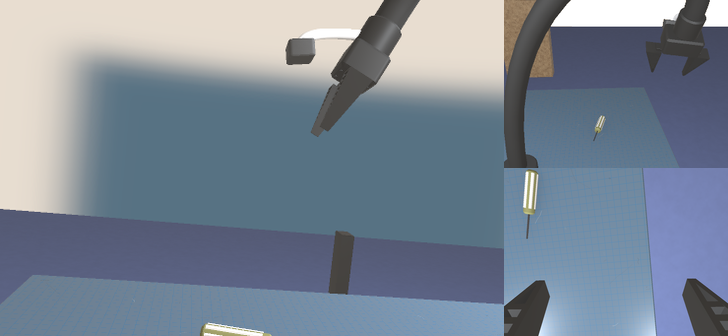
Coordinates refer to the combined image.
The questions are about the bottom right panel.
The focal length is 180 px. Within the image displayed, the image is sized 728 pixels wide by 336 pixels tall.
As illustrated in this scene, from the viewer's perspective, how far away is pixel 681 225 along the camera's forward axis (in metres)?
1.037

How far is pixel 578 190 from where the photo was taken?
0.317 metres

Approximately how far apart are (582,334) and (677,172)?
37.94 inches

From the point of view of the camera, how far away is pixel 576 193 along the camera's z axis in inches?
12.53

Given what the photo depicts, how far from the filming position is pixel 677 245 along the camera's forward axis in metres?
1.058

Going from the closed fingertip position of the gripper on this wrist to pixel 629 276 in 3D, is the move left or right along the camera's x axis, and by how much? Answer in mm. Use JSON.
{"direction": "right", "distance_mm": 25}

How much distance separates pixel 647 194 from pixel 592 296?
828mm

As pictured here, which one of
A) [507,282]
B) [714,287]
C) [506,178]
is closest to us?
[506,178]

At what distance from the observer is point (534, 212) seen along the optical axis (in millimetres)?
322

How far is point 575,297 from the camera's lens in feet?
1.146

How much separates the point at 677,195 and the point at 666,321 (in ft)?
2.498

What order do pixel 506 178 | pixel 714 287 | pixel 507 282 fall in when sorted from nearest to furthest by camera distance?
pixel 506 178, pixel 507 282, pixel 714 287

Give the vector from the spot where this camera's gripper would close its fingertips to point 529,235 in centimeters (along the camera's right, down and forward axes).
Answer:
(-16.2, -5.0, 24.3)

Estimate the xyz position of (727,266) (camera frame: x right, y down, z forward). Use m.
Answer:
(0.648, 0.082, 1.050)

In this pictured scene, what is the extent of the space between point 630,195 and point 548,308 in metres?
0.267

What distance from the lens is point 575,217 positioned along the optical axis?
325mm

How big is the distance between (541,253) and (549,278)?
51 millimetres

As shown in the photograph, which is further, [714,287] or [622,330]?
[714,287]

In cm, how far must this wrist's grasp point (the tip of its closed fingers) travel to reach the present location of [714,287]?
115.7

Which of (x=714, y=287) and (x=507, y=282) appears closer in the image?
(x=507, y=282)

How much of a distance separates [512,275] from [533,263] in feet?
0.175

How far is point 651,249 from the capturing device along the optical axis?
1075 mm

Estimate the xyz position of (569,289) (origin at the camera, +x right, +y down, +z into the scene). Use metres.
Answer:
(-0.089, 0.072, 0.348)

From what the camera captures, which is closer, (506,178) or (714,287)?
(506,178)

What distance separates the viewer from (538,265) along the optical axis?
346mm

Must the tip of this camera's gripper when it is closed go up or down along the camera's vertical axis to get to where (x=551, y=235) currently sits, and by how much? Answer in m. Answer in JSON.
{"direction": "up", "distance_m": 0.049}

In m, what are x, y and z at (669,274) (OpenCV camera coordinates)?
(0.321, 0.134, 1.089)
